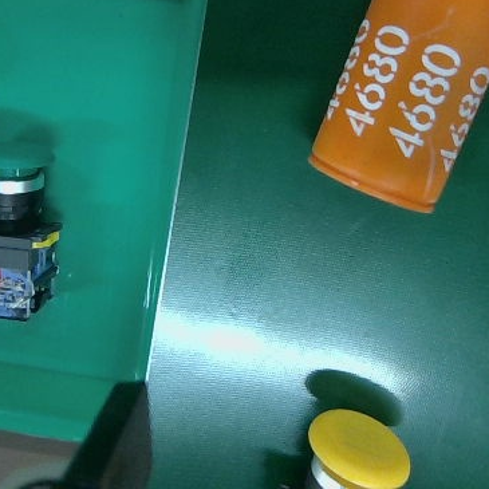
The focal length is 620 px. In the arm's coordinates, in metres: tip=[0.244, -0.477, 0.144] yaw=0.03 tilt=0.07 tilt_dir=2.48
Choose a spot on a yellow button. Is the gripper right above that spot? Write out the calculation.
Yellow button: pixel (355, 448)
Spot straight below the gripper: (330, 305)
Offset right in the image ≈ 0.009 m
Offset up in the image ≈ -0.049 m
Image right, in the arm's axes = (cos(yaw), sin(yaw)) = (cos(0.03), sin(0.03)) = (1.000, 0.030)
Image up, in the arm's axes = (-sin(yaw), cos(yaw)) = (-0.030, 1.000)
Move = offset right × image right + offset up × image up = 0.009 × (1.000, 0.030) + (-0.049) × (-0.030, 1.000) = (0.010, -0.049) m
Target = tip + move = (0.244, -0.477) + (0.010, -0.049) = (0.254, -0.526) m
Distance to move = √(0.010² + (-0.049)²) = 0.050 m
Lined up (within 0.02 m)? 0.050 ≥ 0.02, so no
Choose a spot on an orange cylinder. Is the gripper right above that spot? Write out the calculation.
Orange cylinder: pixel (448, 3)
Spot straight below the gripper: (330, 305)
Offset right in the image ≈ 0.034 m
Offset up in the image ≈ 0.102 m
Image right, in the arm's axes = (cos(yaw), sin(yaw)) = (cos(0.03), sin(0.03)) = (1.000, 0.030)
Image up, in the arm's axes = (-sin(yaw), cos(yaw)) = (-0.030, 1.000)
Move = offset right × image right + offset up × image up = 0.034 × (1.000, 0.030) + 0.102 × (-0.030, 1.000) = (0.031, 0.103) m
Target = tip + move = (0.244, -0.477) + (0.031, 0.103) = (0.275, -0.374) m
Distance to move = √(0.031² + 0.103²) = 0.108 m
Lined up (within 0.02 m)? 0.108 ≥ 0.02, so no
